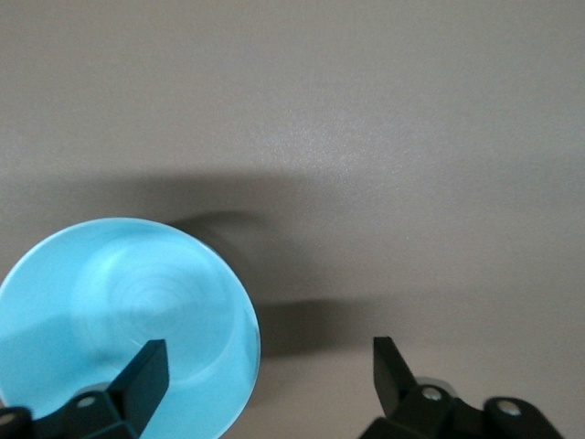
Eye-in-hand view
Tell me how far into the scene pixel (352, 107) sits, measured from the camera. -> 19.8 cm
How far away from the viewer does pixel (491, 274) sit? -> 21.4 cm
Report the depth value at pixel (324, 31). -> 19.3 cm
